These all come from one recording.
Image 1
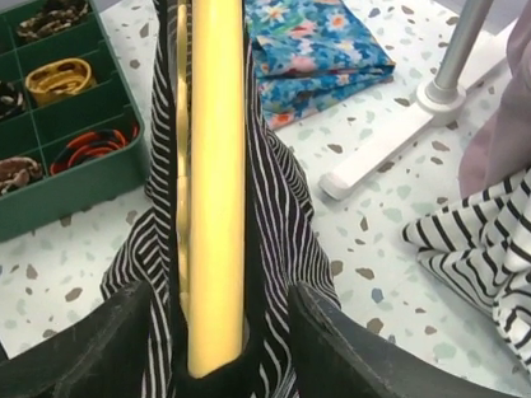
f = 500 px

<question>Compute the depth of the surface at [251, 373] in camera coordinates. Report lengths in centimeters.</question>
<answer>About 10.5 centimetres.</answer>
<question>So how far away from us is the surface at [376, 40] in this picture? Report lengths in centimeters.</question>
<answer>About 69.5 centimetres from the camera.</answer>
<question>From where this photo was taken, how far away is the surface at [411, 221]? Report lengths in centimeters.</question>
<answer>50.7 centimetres, roughly.</answer>
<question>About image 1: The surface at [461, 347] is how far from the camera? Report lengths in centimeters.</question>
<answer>Depth: 47.9 centimetres.</answer>
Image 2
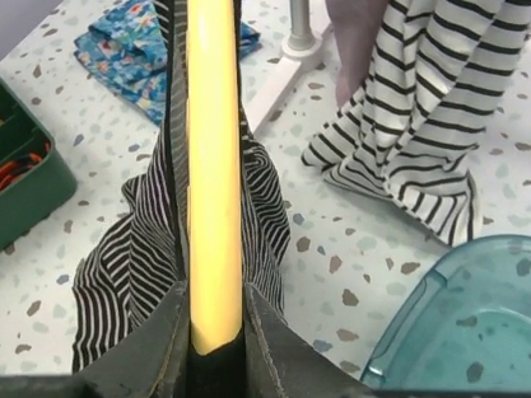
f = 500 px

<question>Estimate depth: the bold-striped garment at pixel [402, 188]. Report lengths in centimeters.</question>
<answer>Around 49.3 centimetres.</answer>
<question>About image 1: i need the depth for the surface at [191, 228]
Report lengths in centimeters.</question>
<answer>The camera is 10.4 centimetres from the surface at [191, 228].</answer>
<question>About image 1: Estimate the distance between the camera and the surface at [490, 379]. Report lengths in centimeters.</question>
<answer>Around 46.3 centimetres.</answer>
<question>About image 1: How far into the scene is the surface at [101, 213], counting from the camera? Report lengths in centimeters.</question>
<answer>The depth is 57.5 centimetres.</answer>
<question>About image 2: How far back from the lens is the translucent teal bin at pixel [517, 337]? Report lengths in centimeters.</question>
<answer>That's 47.0 centimetres.</answer>
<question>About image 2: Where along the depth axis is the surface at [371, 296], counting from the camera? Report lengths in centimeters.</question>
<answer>Approximately 50.8 centimetres.</answer>
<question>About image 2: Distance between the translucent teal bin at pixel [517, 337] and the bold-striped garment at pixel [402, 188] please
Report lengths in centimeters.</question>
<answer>It comes to 17.1 centimetres.</answer>
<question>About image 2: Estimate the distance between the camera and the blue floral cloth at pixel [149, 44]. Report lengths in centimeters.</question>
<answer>Estimated at 67.9 centimetres.</answer>
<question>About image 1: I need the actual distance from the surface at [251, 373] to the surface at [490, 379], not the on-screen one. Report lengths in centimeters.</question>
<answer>My estimate is 43.4 centimetres.</answer>
